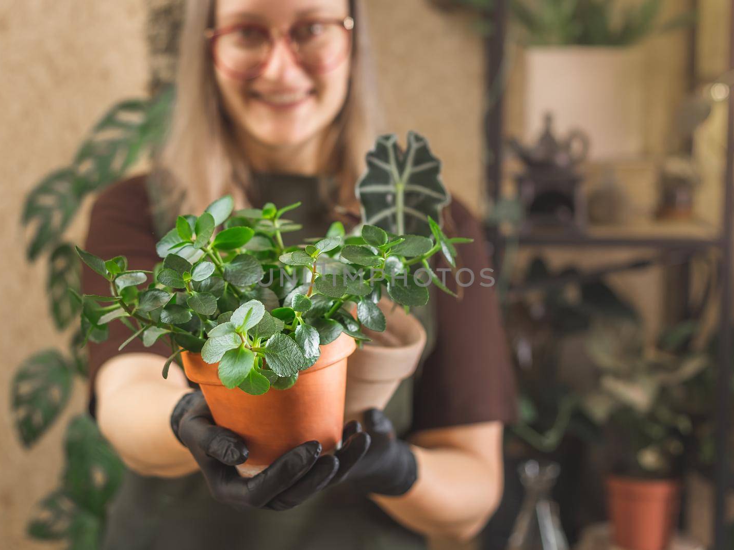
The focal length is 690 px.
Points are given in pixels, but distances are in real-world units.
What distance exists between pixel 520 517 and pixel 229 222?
1178 mm

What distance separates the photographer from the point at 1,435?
1.71 metres

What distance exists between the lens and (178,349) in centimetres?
48

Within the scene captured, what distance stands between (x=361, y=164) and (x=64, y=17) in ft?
3.38

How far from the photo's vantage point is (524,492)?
1.64 meters

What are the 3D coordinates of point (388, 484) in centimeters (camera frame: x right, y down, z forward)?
(2, 20, 65)

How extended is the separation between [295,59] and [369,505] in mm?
612

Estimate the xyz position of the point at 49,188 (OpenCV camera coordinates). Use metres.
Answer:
(-0.63, -0.17, 1.38)

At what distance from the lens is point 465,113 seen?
65.9 inches

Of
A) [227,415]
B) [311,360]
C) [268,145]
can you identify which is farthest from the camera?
[268,145]

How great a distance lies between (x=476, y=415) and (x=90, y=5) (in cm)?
131

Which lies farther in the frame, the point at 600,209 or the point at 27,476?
the point at 27,476

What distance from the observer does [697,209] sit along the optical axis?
1689mm

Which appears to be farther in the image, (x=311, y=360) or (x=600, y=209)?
(x=600, y=209)

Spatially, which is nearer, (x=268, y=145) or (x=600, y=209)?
(x=268, y=145)

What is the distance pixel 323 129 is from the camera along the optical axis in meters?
1.02

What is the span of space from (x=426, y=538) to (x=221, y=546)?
33 centimetres

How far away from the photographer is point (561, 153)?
1374mm

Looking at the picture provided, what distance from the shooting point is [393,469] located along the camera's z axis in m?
0.63

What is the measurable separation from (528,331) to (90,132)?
1087 mm

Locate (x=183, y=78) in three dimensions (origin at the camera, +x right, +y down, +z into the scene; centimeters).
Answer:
(-26, -28, 99)

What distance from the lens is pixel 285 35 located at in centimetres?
84

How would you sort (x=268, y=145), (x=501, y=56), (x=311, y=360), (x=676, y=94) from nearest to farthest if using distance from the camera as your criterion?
(x=311, y=360)
(x=268, y=145)
(x=501, y=56)
(x=676, y=94)
